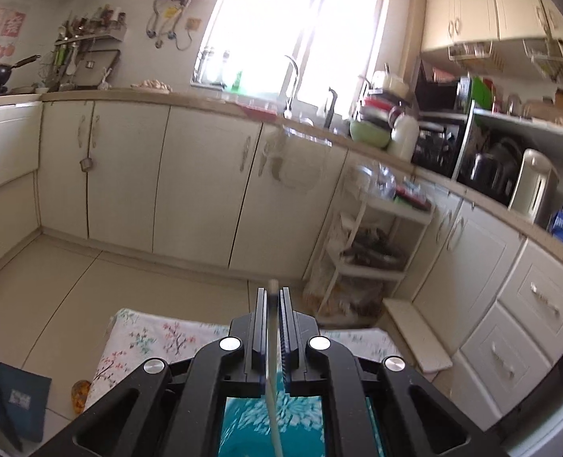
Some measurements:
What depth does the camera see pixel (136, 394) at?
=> 5.3 cm
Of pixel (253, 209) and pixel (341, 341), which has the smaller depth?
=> Pixel (341, 341)
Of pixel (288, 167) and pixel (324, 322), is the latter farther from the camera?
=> Yes
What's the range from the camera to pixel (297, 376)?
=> 7.1 cm
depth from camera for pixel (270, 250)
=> 110.7 cm
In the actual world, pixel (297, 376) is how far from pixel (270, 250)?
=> 103.9 cm
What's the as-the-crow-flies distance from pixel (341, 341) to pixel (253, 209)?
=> 70.9 cm
